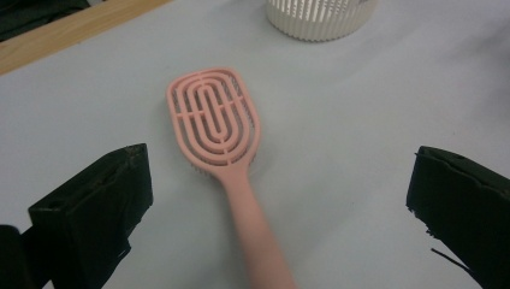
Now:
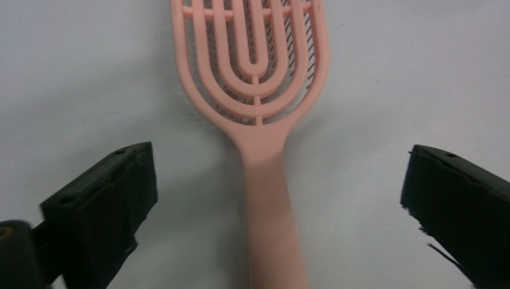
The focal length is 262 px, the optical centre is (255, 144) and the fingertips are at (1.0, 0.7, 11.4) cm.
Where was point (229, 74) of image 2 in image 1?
[206, 140]
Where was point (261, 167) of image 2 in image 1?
[235, 187]
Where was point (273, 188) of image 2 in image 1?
[245, 198]
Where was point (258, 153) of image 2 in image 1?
[232, 180]
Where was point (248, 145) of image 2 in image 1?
[225, 176]
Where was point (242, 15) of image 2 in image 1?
[208, 111]
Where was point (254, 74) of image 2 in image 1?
[220, 137]
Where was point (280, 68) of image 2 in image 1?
[235, 132]
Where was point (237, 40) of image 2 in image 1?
[208, 123]
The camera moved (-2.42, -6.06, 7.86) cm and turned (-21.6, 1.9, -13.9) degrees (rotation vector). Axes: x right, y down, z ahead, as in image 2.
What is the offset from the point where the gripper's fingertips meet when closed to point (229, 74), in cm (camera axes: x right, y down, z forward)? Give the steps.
Match in image 1: (206, 140)
Lens distortion: small
Without the rotation = (206, 140) rotated by (21.6, -1.9, 13.9) degrees = (207, 22)
Shift in y = 22 − 74 = -52 px
Pixels from centre = 22 − 144 = -122 px
Depth = (focal length × move down − pixels from centre × move ahead) / shift = (262 × (-6.06) − (-122) × 7.86) / (-52) = (-1587.72 − (-958.92)) / (-52) = -628.8 / (-52) = 12.1 cm
Right of the camera = (x − centre x) × depth / focal length = (229 − 255) × 12.1 / 262 = -1.2 cm
Down from the camera = (y − centre y) × depth / focal length = (74 − 144) × 12.1 / 262 = -3.2 cm
From the fingertips = (right, down, depth) − fingertips = (-1.2, -3.2, 12.1) − (1.0, 0.7, 11.4) = (-2.2, -3.9, 0.7) cm
Is that point where the fingertips would close? no
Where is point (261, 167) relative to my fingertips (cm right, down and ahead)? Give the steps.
Match in image 1: (235, 187)
Lens distortion: small
Without the rotation = (235, 187) rotated by (21.6, -1.9, 13.9) degrees = (228, 81)
Shift in y = 81 − 167 = -86 px
Pixels from centre = 81 − 144 = -63 px
Depth = (focal length × move down − pixels from centre × move ahead) / shift = (262 × (-6.06) − (-63) × 7.86) / (-86) = (-1587.72 − (-495.18)) / (-86) = -1092.54 / (-86) = 12.7 cm
Right of the camera = (x − centre x) × depth / focal length = (261 − 255) × 12.7 / 262 = 0.3 cm
Down from the camera = (y − centre y) × depth / focal length = (167 − 144) × 12.7 / 262 = 1.1 cm
From the fingertips = (right, down, depth) − fingertips = (0.3, 1.1, 12.7) − (1.0, 0.7, 11.4) = (-0.7, 0.4, 1.3) cm
Is that point where the fingertips would close? maybe
